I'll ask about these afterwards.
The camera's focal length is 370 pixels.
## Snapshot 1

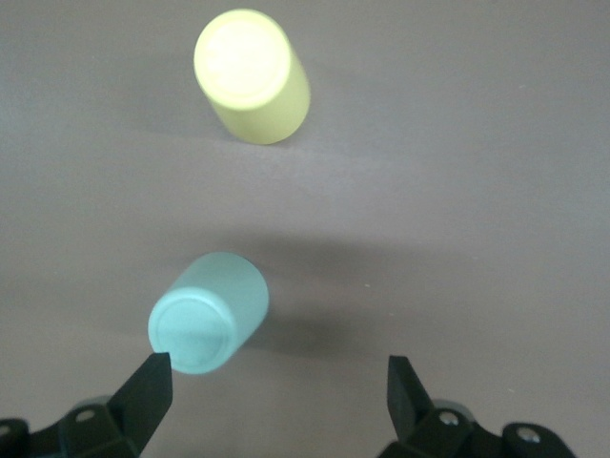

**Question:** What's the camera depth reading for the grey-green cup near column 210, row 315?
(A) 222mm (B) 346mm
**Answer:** A

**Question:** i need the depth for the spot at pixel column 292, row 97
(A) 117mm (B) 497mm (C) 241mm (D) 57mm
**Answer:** C

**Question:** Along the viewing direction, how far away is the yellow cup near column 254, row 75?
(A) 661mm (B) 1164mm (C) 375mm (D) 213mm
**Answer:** D

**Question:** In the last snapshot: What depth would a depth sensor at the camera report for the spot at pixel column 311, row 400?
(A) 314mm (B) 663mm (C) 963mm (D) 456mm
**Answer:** A

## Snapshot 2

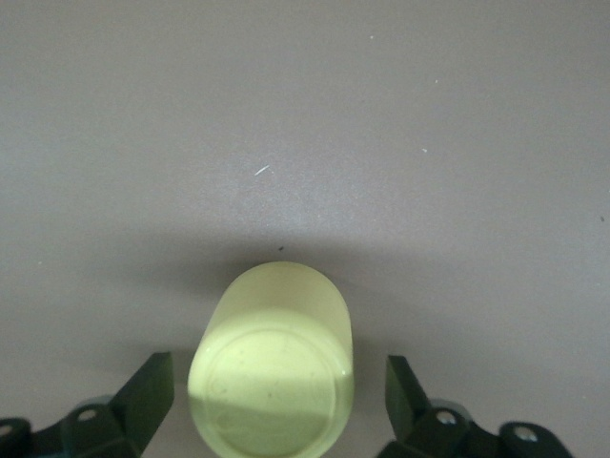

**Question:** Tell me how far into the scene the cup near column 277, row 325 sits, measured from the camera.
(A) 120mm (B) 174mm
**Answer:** A

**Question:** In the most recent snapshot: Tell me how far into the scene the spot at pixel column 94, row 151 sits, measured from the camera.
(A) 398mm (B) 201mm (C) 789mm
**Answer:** B

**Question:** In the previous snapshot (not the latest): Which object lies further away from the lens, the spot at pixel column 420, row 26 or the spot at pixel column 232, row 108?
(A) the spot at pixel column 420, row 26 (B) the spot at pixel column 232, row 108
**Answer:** A

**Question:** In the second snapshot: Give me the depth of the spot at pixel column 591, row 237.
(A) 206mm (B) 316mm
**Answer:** A

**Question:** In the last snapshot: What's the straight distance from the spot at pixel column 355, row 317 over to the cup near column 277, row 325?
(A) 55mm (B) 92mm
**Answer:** B

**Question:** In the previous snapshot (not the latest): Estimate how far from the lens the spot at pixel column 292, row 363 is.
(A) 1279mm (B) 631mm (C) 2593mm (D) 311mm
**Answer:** D

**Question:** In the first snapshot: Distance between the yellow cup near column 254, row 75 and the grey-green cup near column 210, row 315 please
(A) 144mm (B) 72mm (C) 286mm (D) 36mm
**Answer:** A

